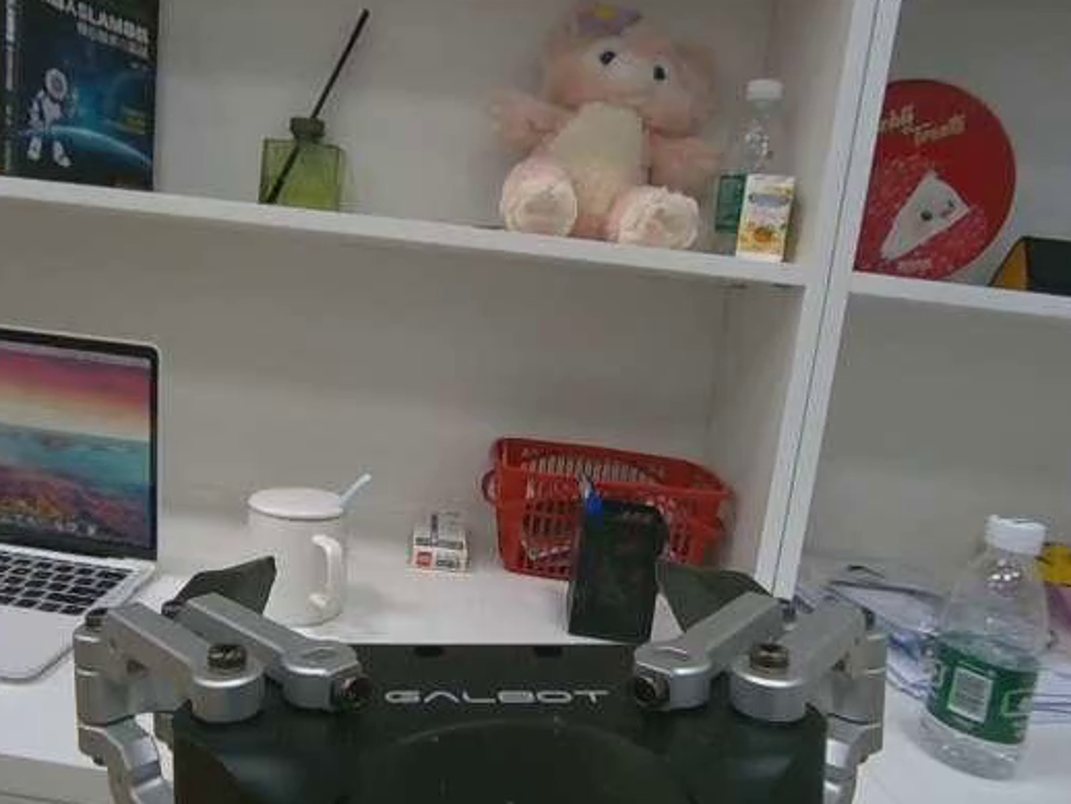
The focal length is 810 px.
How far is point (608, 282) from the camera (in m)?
0.933
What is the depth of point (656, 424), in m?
0.950
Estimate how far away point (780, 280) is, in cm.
69.6
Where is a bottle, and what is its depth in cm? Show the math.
Pixel: (981, 641)
Endpoints: (961, 767), (1017, 519)
Size in the image = √((1017 − 961)² + (767 − 519)²) = 254 px
Real size ≈ 17.2 cm
Depth = focal length × real size ÷ size in the image = 810 × 17.2 ÷ 254 = 54.9 cm
